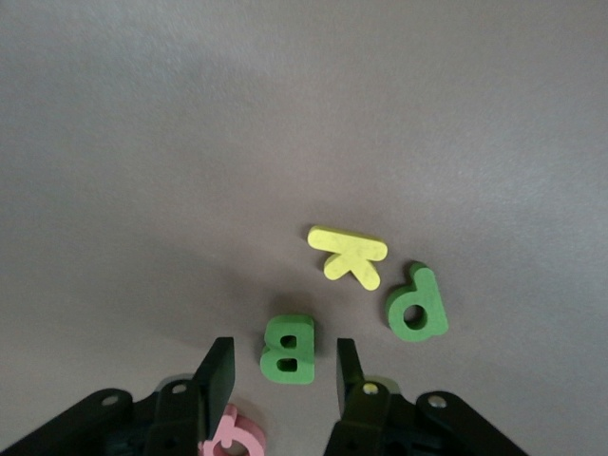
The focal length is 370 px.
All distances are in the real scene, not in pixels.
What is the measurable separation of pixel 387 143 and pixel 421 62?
33 millimetres

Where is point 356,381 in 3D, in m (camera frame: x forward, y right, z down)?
(0.124, 0.017, 0.050)

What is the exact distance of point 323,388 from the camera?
0.584 ft

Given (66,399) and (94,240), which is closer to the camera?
(94,240)

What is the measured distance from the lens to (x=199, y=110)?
5.94 inches

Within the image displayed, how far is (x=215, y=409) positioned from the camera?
13.2 cm

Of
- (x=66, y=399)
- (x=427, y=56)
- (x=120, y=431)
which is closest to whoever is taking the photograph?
(x=120, y=431)

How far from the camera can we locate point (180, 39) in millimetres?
145

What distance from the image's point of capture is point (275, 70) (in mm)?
146

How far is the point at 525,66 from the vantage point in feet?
0.463

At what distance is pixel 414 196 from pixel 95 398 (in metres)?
0.134

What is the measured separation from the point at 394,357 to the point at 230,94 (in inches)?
5.42

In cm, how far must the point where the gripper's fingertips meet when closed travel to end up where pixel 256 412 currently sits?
3.7

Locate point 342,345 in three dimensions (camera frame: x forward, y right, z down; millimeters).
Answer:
(151, 15, 47)

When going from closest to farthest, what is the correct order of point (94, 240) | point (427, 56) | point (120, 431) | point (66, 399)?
point (120, 431) < point (427, 56) < point (94, 240) < point (66, 399)

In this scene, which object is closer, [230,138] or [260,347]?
[230,138]

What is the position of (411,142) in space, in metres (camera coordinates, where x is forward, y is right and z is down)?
(0.149, 0.043, -0.037)

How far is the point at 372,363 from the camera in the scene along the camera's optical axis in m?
0.174

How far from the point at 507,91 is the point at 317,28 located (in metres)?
0.078

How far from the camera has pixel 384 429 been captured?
3.83 inches

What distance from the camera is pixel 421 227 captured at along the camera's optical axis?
15.7cm

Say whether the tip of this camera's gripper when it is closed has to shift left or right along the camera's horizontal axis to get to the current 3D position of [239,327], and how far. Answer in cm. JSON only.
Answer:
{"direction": "left", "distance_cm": 2.1}

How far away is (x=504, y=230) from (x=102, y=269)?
7.11 inches

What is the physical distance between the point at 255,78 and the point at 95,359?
154 millimetres

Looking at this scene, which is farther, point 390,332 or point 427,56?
point 390,332

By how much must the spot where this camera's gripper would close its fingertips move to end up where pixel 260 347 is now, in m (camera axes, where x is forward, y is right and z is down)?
(0.011, -0.012, -0.007)

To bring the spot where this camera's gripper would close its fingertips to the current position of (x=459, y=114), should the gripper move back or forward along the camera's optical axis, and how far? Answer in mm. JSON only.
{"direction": "back", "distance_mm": 18}
